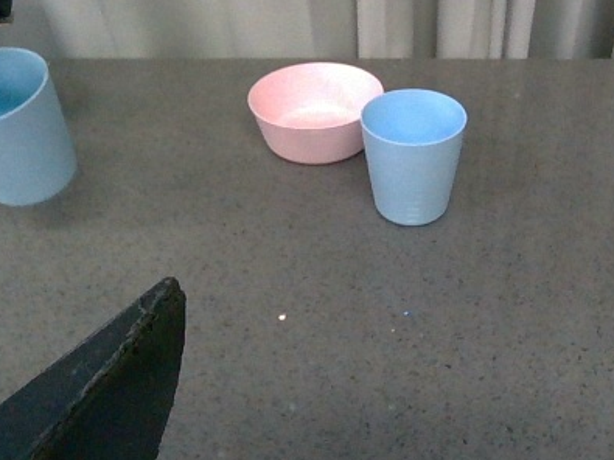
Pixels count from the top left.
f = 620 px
In the real world, how wide is the cup seen at (x=412, y=126), in cm? about 6.6cm
The cup seen at (x=412, y=126) — how long is it, in cm? about 10.3cm
I want to know how far the cup seen at (x=412, y=126) is from the camera. In cm, please. about 48.5cm
